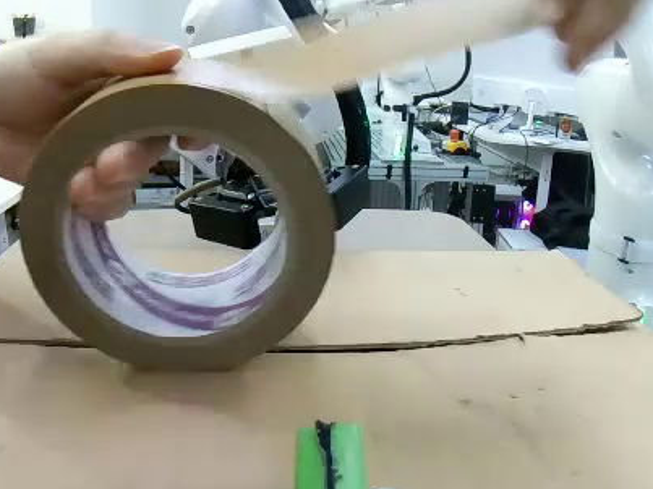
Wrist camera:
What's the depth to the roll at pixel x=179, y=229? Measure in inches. Roughly 29.1in.
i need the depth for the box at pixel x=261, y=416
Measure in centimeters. Roughly 17.5cm.
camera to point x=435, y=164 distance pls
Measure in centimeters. Roughly 225.3cm.
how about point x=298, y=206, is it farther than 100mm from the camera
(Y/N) Y.
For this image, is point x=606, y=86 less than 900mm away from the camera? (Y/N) Y.
